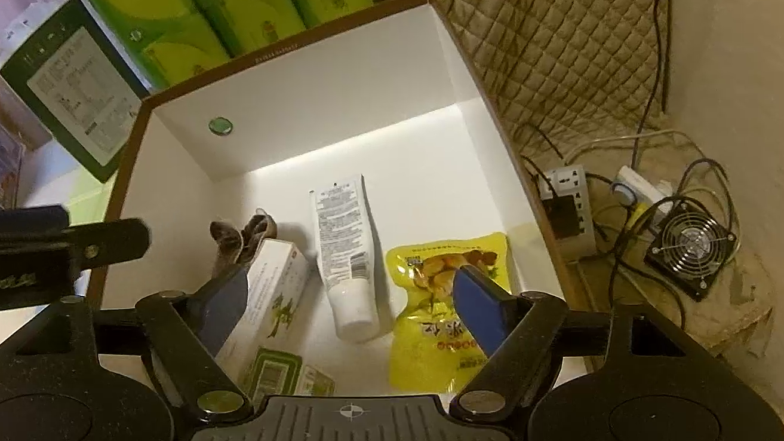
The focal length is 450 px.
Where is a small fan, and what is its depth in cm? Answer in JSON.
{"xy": [692, 255], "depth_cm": 46.9}
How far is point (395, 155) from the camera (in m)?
0.372
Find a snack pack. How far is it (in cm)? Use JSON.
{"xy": [442, 315], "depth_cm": 25.6}
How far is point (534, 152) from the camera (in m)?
0.680
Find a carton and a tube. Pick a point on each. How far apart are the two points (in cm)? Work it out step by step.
Carton: pixel (274, 291), depth ≈ 28.4 cm
Tube: pixel (346, 231), depth ≈ 32.9 cm
Difference in the image plane ≈ 5.8 cm
Depth difference = 32.9 - 28.4 = 4.5 cm
Distance = √(difference in the image plane² + depth difference²) = √(5.8² + 4.5²) = 7.3 cm
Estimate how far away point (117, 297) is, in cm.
24.5
